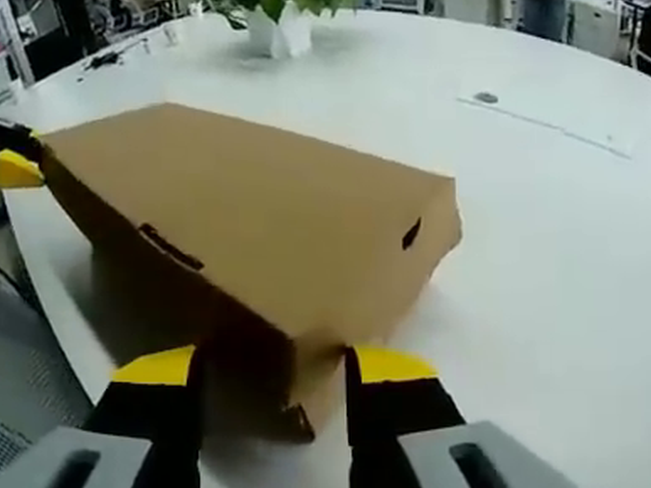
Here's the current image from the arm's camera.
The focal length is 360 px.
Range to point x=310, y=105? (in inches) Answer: 19.7 in
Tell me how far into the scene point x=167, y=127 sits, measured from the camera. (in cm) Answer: 25.1 cm
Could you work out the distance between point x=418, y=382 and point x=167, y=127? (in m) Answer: 0.255 m
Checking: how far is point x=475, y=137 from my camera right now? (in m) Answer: 0.405 m
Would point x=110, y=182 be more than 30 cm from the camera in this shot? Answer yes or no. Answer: no
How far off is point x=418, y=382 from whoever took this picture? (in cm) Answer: 9.2 cm
